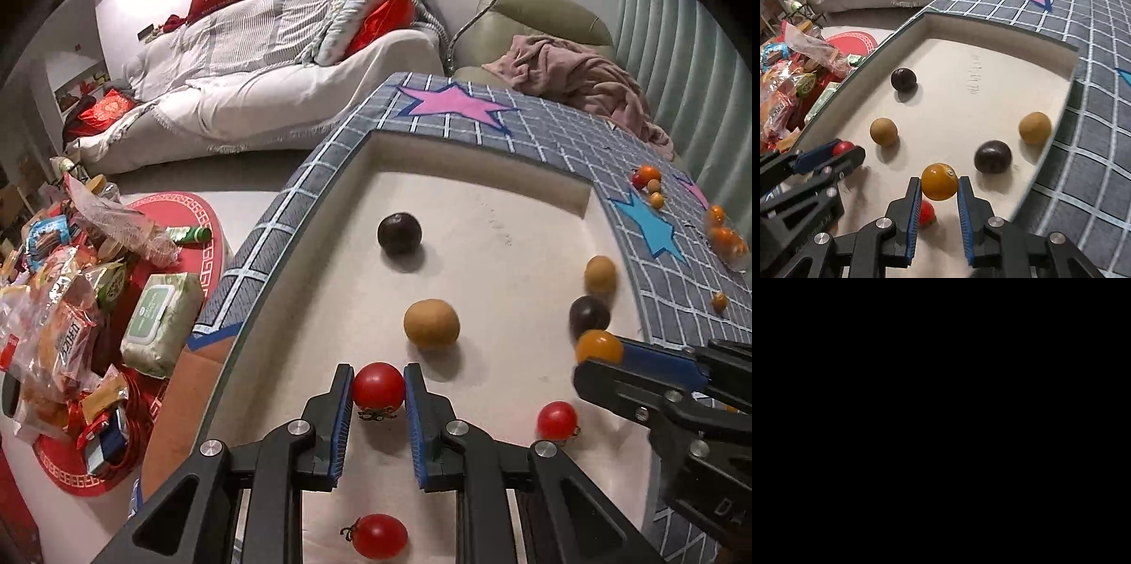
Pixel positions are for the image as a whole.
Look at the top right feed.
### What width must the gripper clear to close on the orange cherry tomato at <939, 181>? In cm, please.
Looks like 2.0 centimeters.

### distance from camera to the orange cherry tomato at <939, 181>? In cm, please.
The camera is 10.8 centimeters from the orange cherry tomato at <939, 181>.

